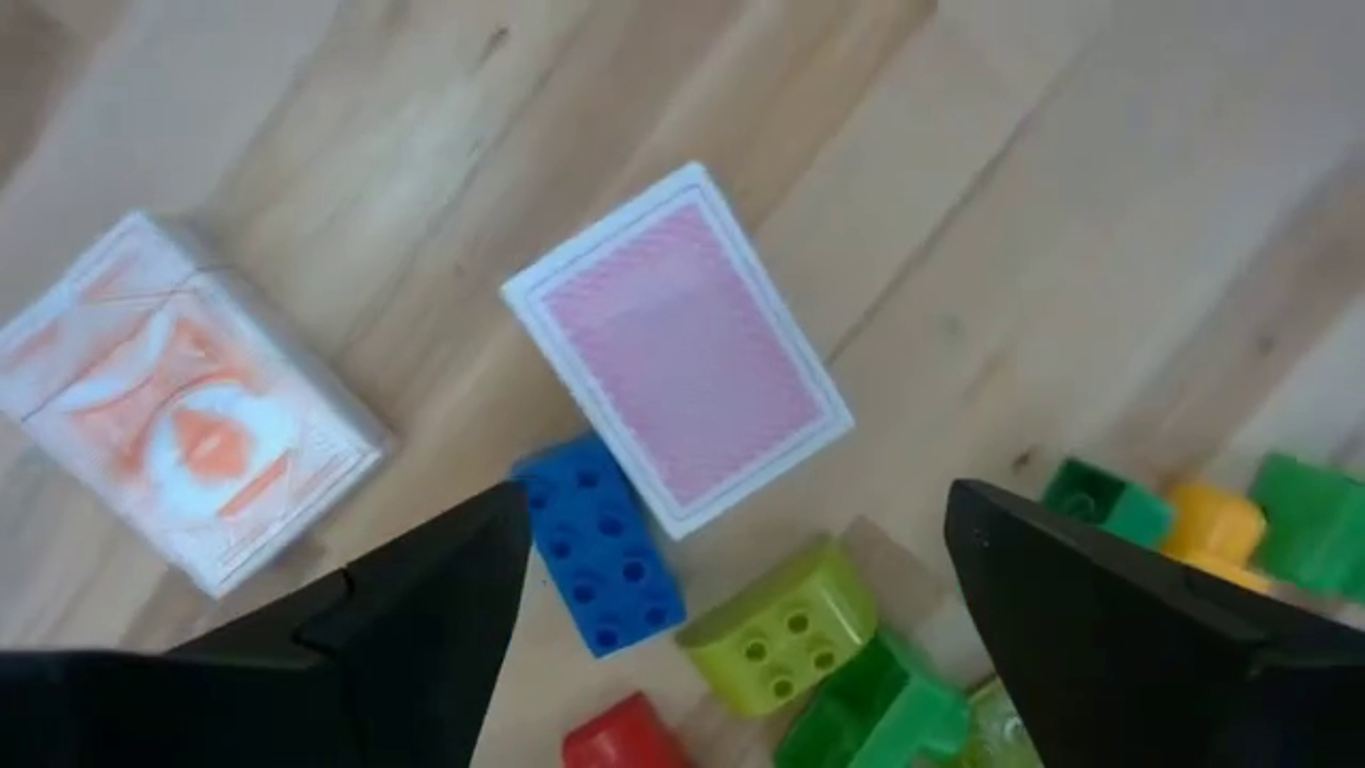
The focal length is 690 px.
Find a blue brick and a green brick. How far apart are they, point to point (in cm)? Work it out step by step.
Blue brick: pixel (608, 572), depth ≈ 20.7 cm
Green brick: pixel (1088, 493), depth ≈ 22.3 cm
Offset across the image ≈ 15.5 cm
Depth offset = 22.3 − 20.7 = 1.6 cm
Total distance = √(offset across the image² + depth offset²) = √(15.5² + 1.6²) = 15.6 cm
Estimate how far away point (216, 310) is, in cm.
18.8
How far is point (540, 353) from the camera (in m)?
0.216
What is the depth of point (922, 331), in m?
0.225
